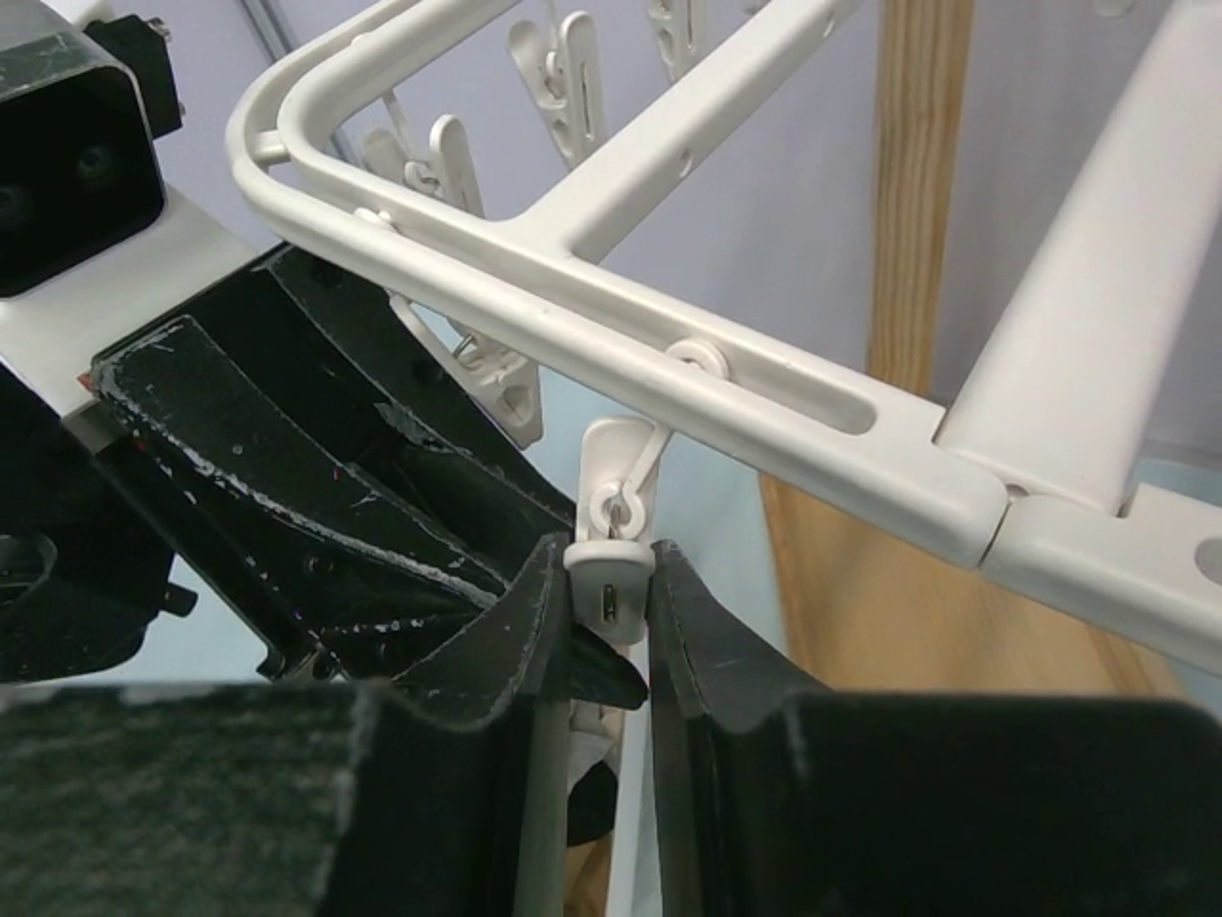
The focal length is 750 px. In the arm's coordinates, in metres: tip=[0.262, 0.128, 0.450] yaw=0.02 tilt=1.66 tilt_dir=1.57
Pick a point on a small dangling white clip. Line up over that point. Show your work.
Small dangling white clip: at (615, 501)
Where the gripper would land: (613, 547)
Offset right in the image ≈ 0.005 m
Offset up in the image ≈ -0.005 m (measured parallel to the ground, though from here the point appears above the landing spot)
Image right, in the arm's axes = (cos(yaw), sin(yaw)) = (cos(0.02), sin(0.02)) = (1.000, 0.020)
Image up, in the arm's axes = (-sin(yaw), cos(yaw)) = (-0.020, 1.000)
Move = offset right × image right + offset up × image up = 0.005 × (1.000, 0.020) + (-0.005) × (-0.020, 1.000) = (0.005, -0.005) m
New position = tip + move = (0.262, 0.128) + (0.005, -0.005) = (0.267, 0.123) m
Length of the move = √(0.005² + (-0.005)²) = 0.007 m
Lined up before moving (within 0.02 m)? 0.007 < 0.02, so yes
